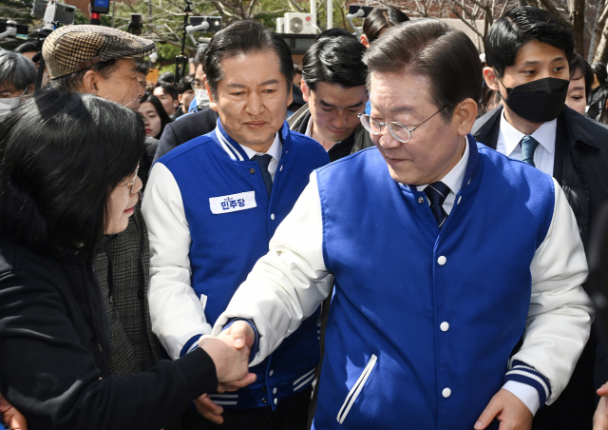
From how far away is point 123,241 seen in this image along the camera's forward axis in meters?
2.36

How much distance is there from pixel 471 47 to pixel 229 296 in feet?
4.00

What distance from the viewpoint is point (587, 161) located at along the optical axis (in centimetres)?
272

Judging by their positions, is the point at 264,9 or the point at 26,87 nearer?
the point at 26,87

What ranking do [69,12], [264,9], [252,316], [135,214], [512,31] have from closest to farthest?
[252,316] < [135,214] < [512,31] < [69,12] < [264,9]

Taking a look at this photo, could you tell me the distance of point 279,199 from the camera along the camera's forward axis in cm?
251

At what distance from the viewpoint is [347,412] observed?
1924 mm

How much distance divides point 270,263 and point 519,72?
5.48 ft

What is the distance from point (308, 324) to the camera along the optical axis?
2.55 m

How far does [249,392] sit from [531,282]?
1123mm

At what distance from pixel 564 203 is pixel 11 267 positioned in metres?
1.64

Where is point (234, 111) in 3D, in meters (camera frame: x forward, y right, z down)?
(2.54, -0.28, -0.42)

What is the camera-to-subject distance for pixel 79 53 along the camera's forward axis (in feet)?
9.18

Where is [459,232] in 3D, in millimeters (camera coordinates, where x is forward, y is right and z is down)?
(1902, 471, 53)

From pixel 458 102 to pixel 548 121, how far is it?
3.64 ft

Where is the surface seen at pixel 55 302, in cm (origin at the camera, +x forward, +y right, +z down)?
(159, -63, 22)

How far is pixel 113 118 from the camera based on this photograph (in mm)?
1767

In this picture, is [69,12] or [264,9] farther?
[264,9]

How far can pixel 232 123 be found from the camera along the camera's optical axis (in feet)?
8.36

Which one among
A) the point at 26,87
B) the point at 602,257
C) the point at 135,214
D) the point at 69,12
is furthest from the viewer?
the point at 69,12

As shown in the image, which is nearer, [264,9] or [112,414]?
[112,414]

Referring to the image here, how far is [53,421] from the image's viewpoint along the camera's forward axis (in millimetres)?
1513

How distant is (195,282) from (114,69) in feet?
3.80
